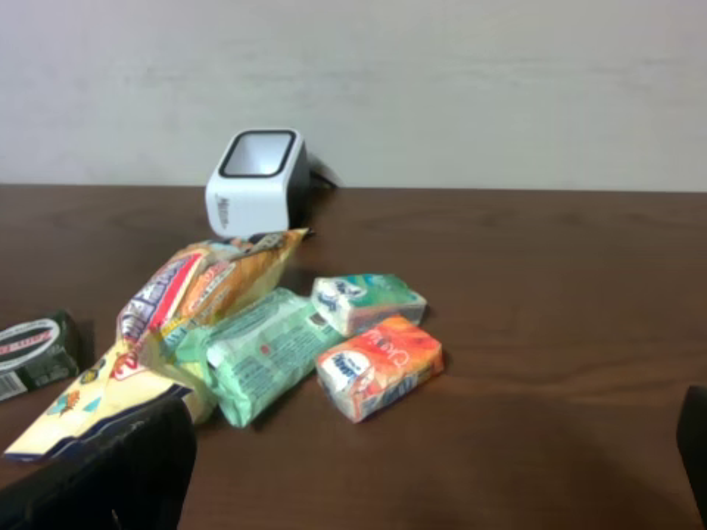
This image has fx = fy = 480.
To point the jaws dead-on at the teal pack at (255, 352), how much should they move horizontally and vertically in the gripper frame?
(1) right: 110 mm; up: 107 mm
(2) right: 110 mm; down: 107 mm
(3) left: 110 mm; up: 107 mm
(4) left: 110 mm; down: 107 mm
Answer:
4
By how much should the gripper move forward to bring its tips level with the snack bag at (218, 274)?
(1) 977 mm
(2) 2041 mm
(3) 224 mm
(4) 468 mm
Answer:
3
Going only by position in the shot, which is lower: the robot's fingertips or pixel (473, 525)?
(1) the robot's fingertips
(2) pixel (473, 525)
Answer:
2
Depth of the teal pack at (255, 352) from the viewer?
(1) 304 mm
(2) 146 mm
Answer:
1
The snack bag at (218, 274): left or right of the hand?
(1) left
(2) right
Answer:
1
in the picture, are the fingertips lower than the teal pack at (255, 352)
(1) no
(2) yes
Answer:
2
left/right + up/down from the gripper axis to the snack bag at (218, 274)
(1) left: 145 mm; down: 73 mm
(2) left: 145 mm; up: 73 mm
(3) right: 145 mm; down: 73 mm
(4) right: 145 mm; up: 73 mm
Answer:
1
